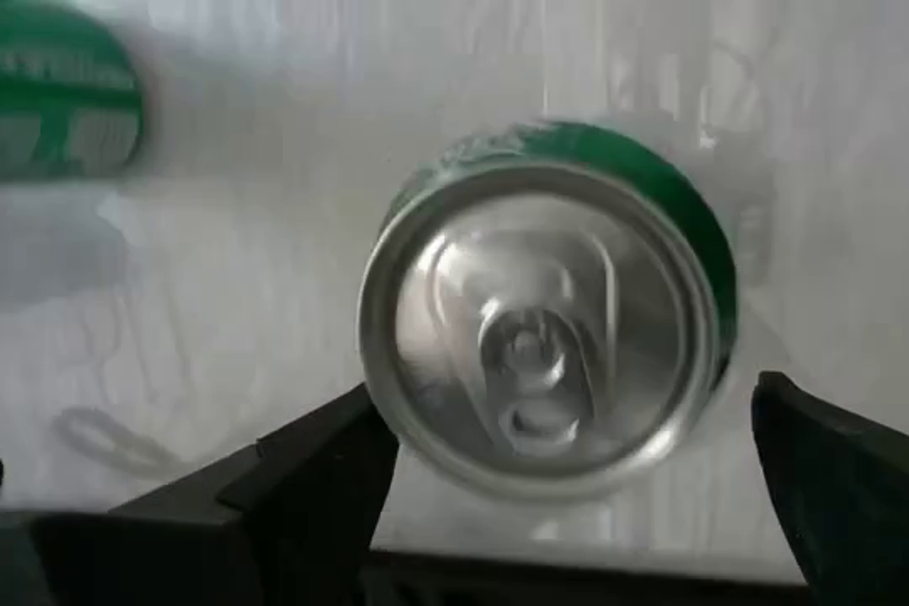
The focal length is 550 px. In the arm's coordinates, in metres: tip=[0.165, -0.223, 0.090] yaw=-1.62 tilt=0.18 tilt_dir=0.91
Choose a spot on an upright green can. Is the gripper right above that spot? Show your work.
Upright green can: at (542, 312)
Going straight down, the gripper lands at: (579, 403)
Gap right in the image ≈ -0.004 m
Gap up in the image ≈ 0.026 m
Image right, in the arm's axes = (cos(yaw), sin(yaw)) = (cos(-1.62), sin(-1.62)) = (-0.049, -0.999)
Image up, in the arm's axes = (-sin(yaw), cos(yaw)) = (0.999, -0.049)
Move = gap right × image right + gap up × image up = -0.004 × (-0.049, -0.999) + 0.026 × (0.999, -0.049) = (0.026, 0.003) m
Goal = tip + move = (0.165, -0.223) + (0.026, 0.003) = (0.191, -0.220) m
Length of the move = √(0.026² + 0.003²) = 0.026 m
Lined up (within 0.02 m)? 0.026 ≥ 0.02, so no
